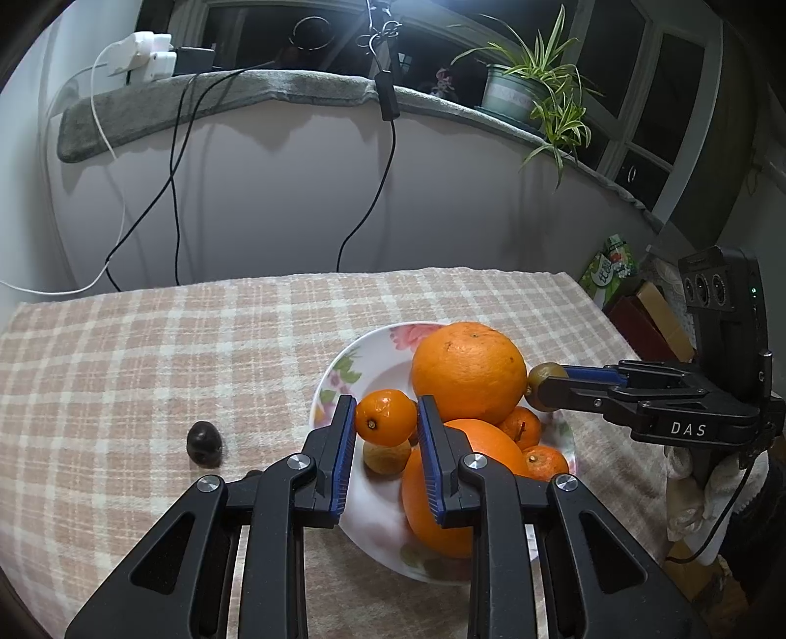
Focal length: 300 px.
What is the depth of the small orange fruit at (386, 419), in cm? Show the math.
True span ≈ 2.2 cm
Edge pixels: (386, 389), (386, 446)
Span in the image = 446 - 389 = 57 px
Distance = focal length · true span / span in the image = 300 · 2.2 / 57 = 11.6 cm
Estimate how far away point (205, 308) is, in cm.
22.4
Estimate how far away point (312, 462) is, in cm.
7.8
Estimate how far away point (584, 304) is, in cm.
39.5
